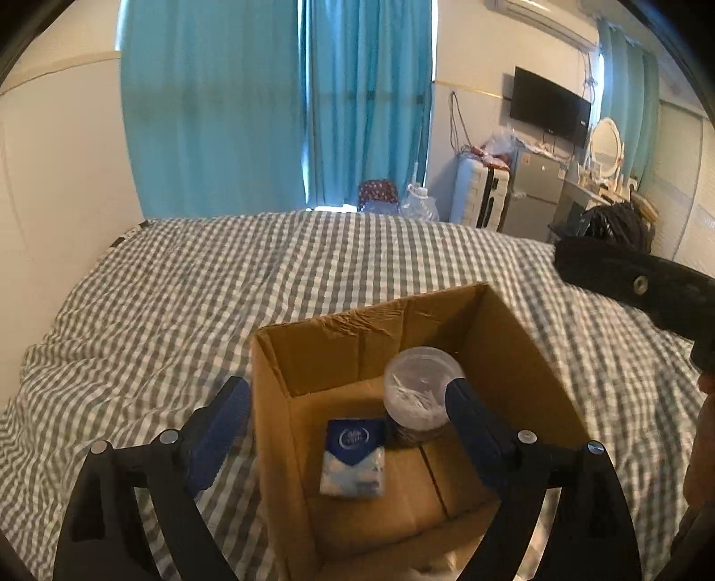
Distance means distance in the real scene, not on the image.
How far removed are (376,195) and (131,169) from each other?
5.687 feet

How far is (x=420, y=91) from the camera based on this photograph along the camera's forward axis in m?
1.52

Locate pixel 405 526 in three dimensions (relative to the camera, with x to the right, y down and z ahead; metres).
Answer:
(0.050, 0.192, 0.178)

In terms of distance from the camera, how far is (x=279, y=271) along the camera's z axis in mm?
397

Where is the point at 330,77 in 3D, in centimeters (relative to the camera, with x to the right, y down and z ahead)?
(-13.1, -167.5, 149.2)

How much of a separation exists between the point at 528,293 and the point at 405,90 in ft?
6.41

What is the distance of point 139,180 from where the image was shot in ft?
1.81

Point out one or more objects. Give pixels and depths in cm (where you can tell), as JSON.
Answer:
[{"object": "open cardboard box", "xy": [357, 344], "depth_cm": 24.1}, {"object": "clear plastic jar", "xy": [420, 393]}]

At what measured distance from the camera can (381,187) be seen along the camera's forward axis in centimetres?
195.5

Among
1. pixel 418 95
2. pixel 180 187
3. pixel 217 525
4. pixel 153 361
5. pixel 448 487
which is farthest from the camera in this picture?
pixel 418 95

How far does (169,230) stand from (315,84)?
5.857ft

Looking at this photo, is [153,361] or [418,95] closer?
[153,361]

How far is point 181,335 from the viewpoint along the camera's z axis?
31.2 centimetres

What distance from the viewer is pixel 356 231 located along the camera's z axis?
0.47 metres

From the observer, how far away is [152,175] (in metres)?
0.60

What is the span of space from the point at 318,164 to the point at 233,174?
1088 millimetres

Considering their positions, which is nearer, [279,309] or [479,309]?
[479,309]

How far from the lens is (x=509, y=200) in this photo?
147.9 cm
